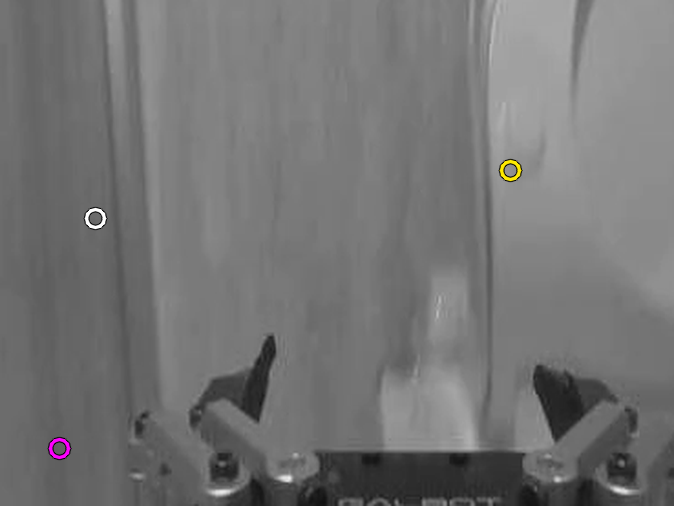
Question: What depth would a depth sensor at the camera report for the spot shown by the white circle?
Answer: ~31.7in

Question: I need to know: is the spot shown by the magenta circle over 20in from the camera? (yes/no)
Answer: Yes

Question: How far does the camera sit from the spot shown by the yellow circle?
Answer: ~20.6in

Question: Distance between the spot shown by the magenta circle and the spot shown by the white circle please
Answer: ~9.1in

